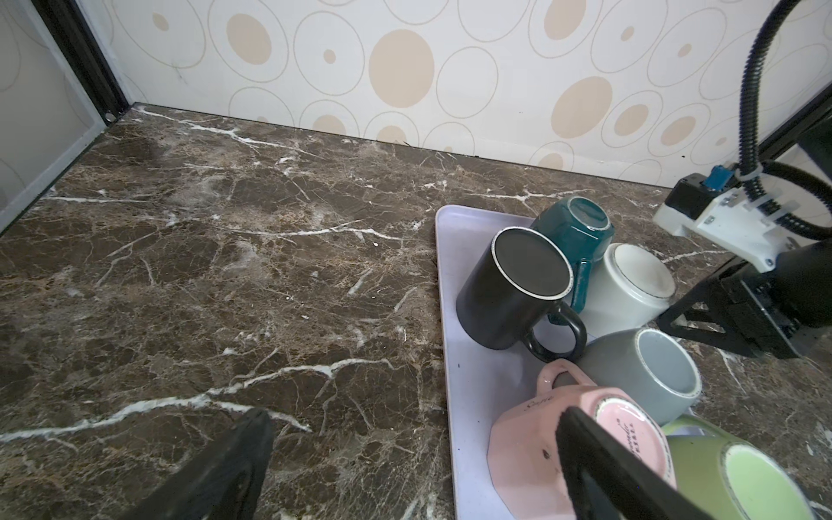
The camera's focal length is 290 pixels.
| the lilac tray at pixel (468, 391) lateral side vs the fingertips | Right |
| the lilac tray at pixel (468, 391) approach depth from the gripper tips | 5.4 in |
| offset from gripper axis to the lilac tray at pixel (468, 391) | Right 2.2 in; down 5.7 in |
